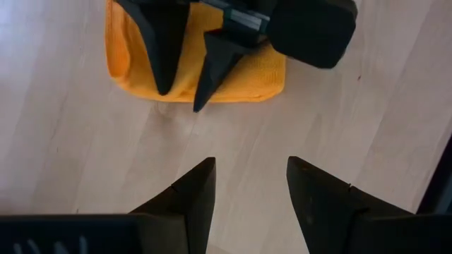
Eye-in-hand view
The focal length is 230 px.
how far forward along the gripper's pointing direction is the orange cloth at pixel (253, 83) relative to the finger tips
3.6in

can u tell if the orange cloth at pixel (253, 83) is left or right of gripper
Right

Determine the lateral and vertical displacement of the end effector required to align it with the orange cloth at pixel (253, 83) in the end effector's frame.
0.4in right / 1.1in up

